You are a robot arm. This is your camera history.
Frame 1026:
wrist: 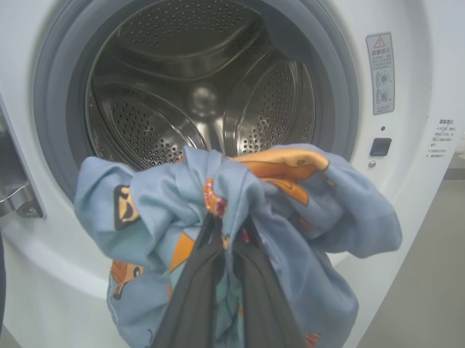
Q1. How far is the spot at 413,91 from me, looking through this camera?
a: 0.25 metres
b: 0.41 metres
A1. a

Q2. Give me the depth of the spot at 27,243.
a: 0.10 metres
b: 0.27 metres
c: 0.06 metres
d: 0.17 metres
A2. b

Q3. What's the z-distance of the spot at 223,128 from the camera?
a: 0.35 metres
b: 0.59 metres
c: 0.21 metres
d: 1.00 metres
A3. b

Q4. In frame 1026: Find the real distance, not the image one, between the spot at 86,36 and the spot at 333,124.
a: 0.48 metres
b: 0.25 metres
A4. b

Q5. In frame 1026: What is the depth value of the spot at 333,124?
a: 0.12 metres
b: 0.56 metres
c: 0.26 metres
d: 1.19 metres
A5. c

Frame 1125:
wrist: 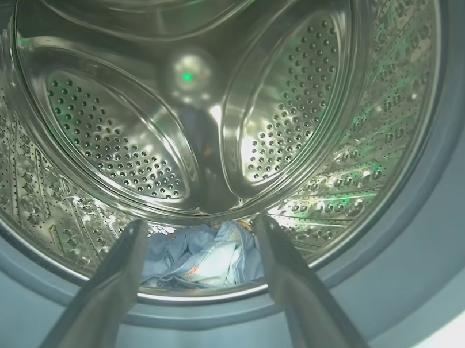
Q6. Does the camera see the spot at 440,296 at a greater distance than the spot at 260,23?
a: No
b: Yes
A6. a

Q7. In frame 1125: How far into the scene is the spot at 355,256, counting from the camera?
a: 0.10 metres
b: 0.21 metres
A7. b

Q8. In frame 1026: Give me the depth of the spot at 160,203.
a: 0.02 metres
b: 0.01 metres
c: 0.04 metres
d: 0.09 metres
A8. d

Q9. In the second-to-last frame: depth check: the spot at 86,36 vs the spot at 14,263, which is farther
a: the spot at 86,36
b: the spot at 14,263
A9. b

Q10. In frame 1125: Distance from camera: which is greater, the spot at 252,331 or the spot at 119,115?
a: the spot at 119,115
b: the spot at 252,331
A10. a

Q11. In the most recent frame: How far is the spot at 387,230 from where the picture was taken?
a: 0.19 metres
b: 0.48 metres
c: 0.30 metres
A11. a

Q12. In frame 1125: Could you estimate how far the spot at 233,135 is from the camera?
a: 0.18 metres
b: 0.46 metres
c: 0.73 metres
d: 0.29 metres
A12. b

